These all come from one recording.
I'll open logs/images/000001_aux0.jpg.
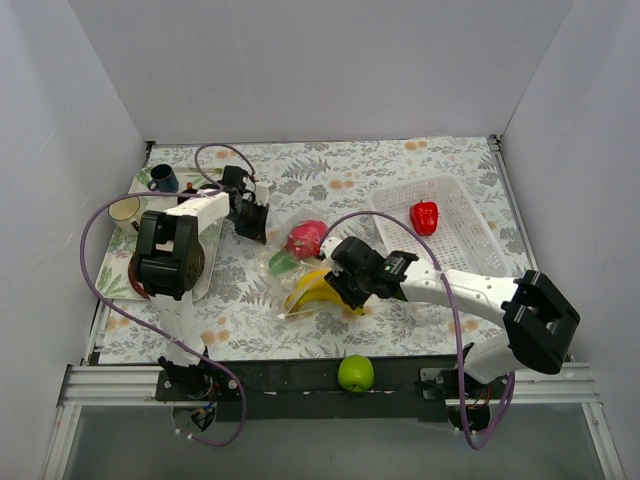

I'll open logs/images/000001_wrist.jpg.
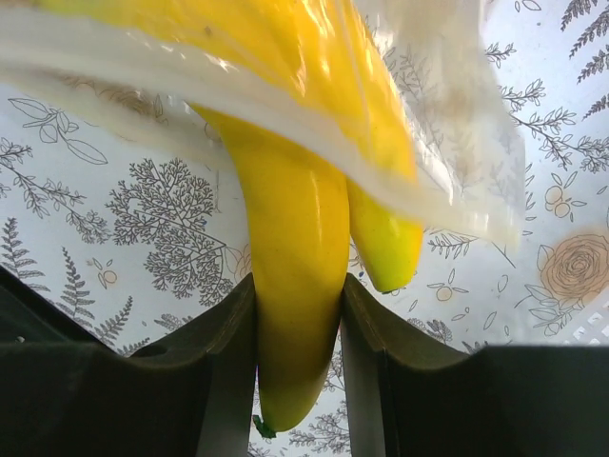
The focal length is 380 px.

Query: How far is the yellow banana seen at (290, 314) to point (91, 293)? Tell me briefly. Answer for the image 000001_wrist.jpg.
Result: About 5.6 in apart.
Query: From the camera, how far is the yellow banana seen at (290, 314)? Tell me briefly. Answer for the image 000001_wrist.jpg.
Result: Roughly 5.0 in from the viewpoint.
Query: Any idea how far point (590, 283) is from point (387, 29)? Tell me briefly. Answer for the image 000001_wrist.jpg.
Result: approx 7.1 in
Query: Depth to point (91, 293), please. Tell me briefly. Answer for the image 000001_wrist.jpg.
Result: Roughly 8.2 in from the viewpoint.
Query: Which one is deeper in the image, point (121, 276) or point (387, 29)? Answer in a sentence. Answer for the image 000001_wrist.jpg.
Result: Point (121, 276) is deeper.
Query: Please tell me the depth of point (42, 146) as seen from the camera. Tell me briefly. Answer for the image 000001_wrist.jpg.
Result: Close to 7.1 in.
